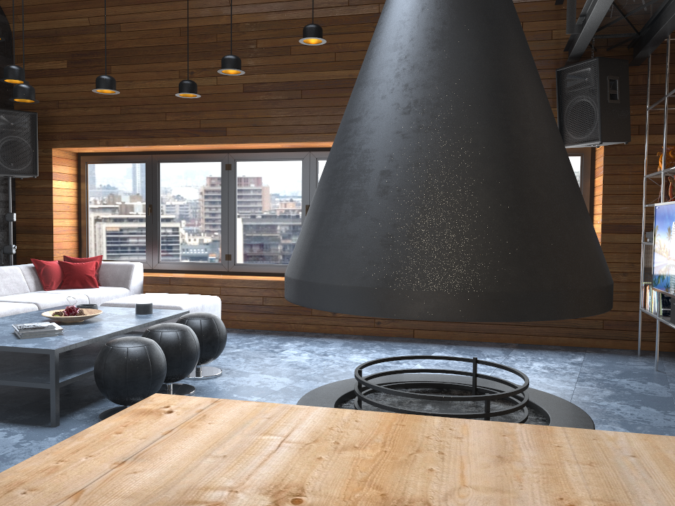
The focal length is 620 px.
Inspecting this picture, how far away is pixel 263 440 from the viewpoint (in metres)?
1.16

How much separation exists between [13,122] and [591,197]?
19.8 feet

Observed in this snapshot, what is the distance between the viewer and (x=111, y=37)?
6.80m

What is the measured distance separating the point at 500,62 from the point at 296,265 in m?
0.96

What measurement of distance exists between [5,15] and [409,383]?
6.73 meters

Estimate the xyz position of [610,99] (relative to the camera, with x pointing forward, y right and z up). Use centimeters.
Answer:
(513, 223, 125)

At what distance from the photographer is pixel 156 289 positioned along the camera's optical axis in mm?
6813

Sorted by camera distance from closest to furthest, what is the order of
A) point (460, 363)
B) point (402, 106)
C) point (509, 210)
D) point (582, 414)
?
point (509, 210)
point (402, 106)
point (582, 414)
point (460, 363)

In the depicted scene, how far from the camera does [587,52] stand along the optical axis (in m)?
5.71

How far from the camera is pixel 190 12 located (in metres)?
6.54

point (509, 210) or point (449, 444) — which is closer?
point (449, 444)

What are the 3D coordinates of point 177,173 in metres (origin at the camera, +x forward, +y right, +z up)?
(7.21, -1.86, 0.92)

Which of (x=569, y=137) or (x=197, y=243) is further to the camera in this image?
(x=197, y=243)

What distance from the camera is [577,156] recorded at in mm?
6208

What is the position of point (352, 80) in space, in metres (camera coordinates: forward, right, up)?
(6.22, 0.15, 1.72)

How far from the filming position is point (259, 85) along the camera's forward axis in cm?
644

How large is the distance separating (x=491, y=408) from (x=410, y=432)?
1413mm

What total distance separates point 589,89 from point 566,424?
3773 millimetres

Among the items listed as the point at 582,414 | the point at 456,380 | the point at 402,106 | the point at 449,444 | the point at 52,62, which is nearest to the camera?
the point at 449,444

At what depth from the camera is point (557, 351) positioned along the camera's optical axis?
5616 millimetres

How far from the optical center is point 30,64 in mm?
7055

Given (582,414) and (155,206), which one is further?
(155,206)

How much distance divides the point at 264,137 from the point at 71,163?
8.49 ft
